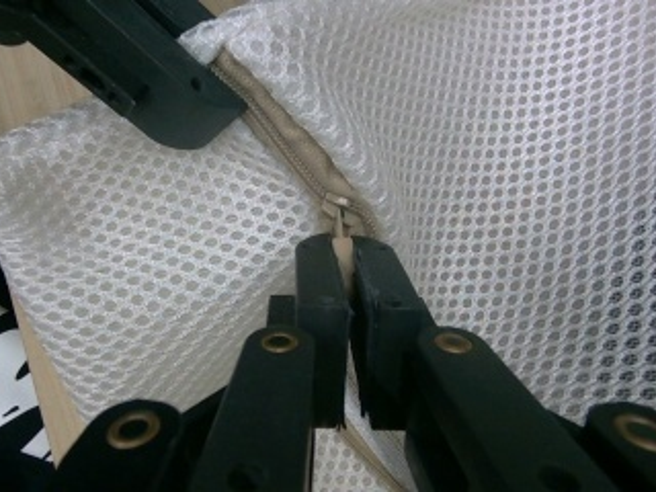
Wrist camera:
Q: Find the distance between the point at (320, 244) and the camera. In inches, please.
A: Somewhere near 3.5 inches.
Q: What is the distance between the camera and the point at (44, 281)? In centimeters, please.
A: The depth is 9.6 centimeters.
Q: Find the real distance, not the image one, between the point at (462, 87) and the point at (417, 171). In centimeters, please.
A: I get 3.3 centimeters.
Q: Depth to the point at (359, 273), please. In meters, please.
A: 0.080 meters.
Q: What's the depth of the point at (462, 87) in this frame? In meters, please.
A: 0.142 meters.
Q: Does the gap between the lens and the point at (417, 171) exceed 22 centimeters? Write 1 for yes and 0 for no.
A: 0
